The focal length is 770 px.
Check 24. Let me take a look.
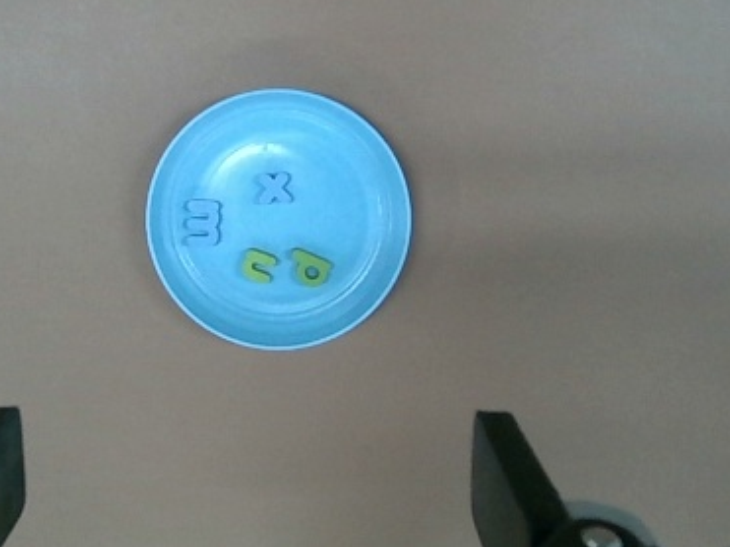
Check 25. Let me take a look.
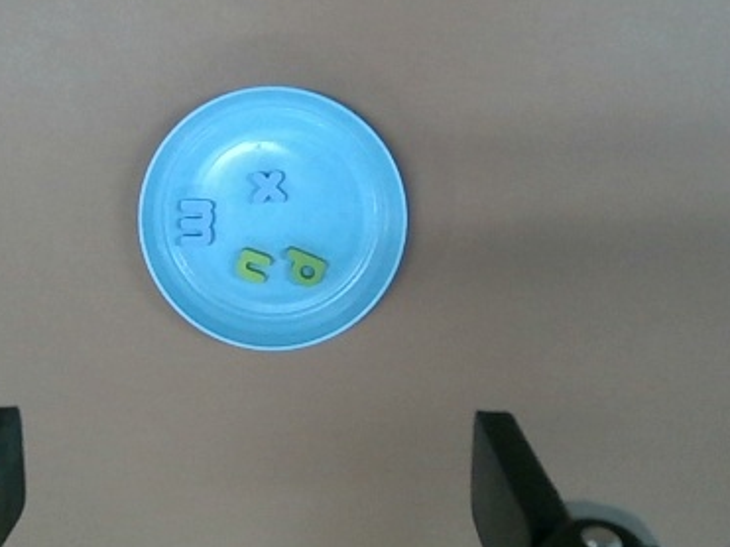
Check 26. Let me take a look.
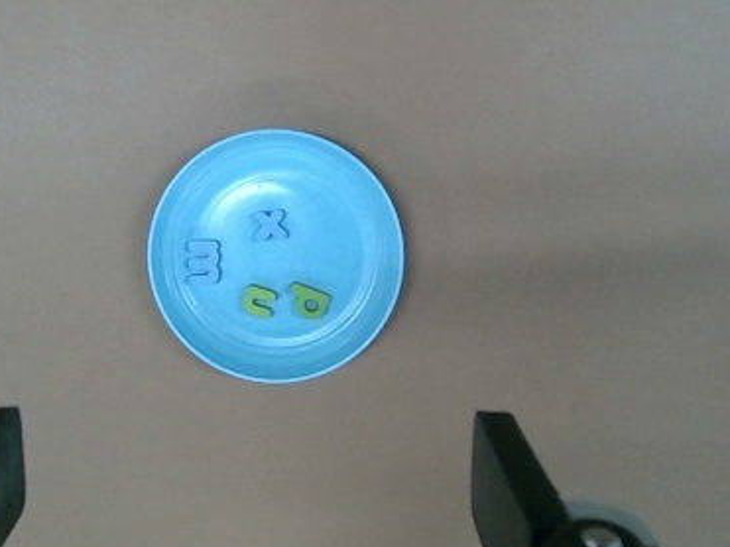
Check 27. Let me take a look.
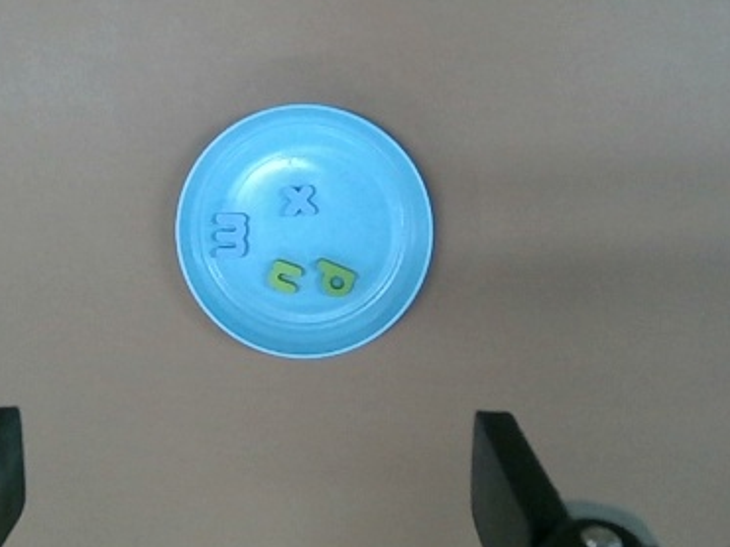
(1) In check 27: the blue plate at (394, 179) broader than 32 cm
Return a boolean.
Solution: False
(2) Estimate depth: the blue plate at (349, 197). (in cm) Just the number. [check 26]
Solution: 61
